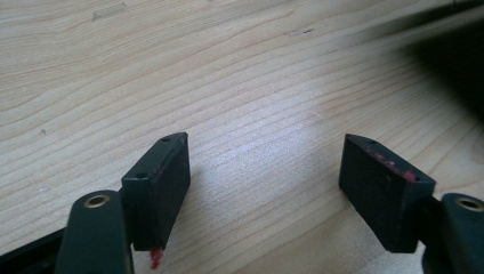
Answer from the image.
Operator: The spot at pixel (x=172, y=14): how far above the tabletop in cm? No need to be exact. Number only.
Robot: 0
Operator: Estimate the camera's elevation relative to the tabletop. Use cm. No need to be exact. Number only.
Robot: 10
